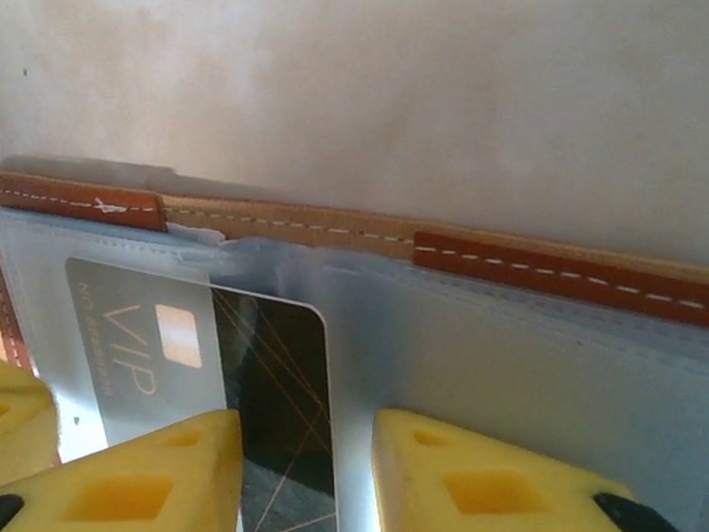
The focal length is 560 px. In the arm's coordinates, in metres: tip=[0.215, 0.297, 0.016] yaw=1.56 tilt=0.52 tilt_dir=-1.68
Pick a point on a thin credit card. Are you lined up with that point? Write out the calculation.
Thin credit card: at (179, 350)
Spot straight below the gripper: (311, 433)
Gap right in the picture ~ -0.027 m
Gap up in the picture ~ 0.009 m
Picture right, in the arm's axes = (cos(yaw), sin(yaw)) = (cos(1.56), sin(1.56)) = (0.011, 1.000)
Picture up, in the arm's axes = (-sin(yaw), cos(yaw)) = (-1.000, 0.011)
Move = gap right * picture right + gap up * picture up = -0.027 * (0.011, 1.000) + 0.009 * (-1.000, 0.011) = (-0.009, -0.027) m
New position = tip + move = (0.215, 0.297) + (-0.009, -0.027) = (0.206, 0.270) m
Distance to move = sqrt((-0.009)**2 + (-0.027)**2) = 0.028 m
Lined up (within 0.02 m)? 0.028 >= 0.02, so no
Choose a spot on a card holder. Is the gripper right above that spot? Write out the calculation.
Card holder: at (640, 399)
Spot straight below the gripper: (311, 433)
Gap right in the picture ~ 0.044 m
Gap up in the picture ~ 0.022 m
Picture right, in the arm's axes = (cos(yaw), sin(yaw)) = (cos(1.56), sin(1.56)) = (0.011, 1.000)
Picture up, in the arm's axes = (-sin(yaw), cos(yaw)) = (-1.000, 0.011)
Move = gap right * picture right + gap up * picture up = 0.044 * (0.011, 1.000) + 0.022 * (-1.000, 0.011) = (-0.022, 0.044) m
New position = tip + move = (0.215, 0.297) + (-0.022, 0.044) = (0.193, 0.341) m
Distance to move = sqrt((-0.022)**2 + 0.044**2) = 0.049 m
Lined up (within 0.02 m)? 0.049 >= 0.02, so no
